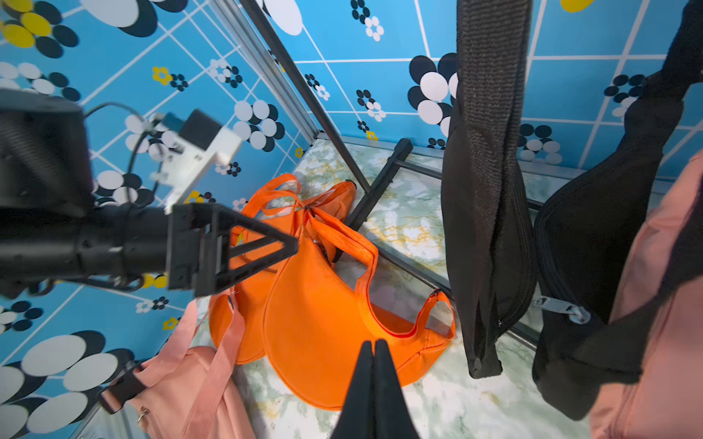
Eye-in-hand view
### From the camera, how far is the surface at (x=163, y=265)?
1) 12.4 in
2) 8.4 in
2

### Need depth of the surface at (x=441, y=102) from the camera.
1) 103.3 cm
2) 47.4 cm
2

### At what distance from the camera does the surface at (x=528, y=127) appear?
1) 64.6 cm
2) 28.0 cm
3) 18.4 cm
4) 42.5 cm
4

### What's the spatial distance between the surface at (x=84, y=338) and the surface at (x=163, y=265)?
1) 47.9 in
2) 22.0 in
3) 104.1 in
2

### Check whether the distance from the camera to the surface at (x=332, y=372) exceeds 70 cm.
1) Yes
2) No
2

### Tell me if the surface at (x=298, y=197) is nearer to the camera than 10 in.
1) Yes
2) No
2

